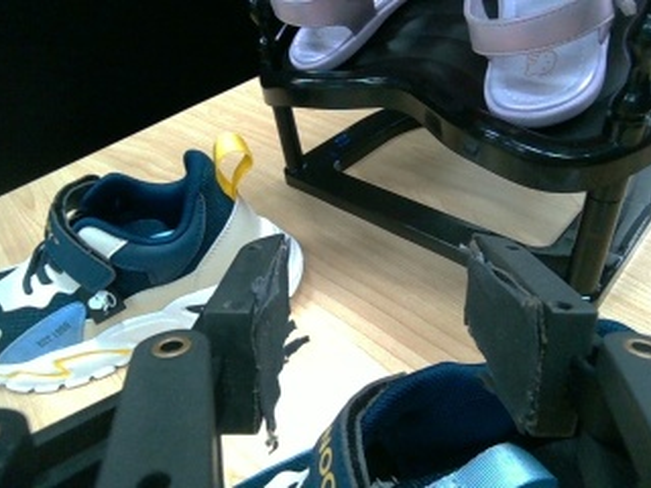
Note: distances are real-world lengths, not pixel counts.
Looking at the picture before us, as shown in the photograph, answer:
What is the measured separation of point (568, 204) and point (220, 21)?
626 mm

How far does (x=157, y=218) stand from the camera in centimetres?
28.4

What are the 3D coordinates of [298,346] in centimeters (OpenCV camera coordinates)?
(-1.6, 6.1, 26.5)

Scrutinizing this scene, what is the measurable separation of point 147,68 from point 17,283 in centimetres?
50.6

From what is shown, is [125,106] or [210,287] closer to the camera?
[210,287]

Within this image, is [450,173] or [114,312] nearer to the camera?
[114,312]

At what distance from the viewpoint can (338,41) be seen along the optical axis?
0.294 m

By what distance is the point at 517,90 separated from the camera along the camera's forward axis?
0.208 metres

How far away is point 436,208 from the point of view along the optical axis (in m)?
0.340

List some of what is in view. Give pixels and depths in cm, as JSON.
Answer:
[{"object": "black shoe rack", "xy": [521, 131], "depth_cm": 20.2}]

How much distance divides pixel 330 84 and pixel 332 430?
0.727 feet

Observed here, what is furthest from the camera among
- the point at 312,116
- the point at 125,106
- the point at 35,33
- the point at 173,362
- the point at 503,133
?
the point at 125,106

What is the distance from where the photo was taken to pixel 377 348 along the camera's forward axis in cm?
25.4

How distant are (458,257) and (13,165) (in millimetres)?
615

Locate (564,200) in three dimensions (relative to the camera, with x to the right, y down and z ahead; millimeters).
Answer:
(176, -32, 319)

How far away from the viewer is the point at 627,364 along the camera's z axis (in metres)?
0.059

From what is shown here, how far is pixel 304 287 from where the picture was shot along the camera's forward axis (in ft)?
0.989

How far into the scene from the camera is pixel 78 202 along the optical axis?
260mm
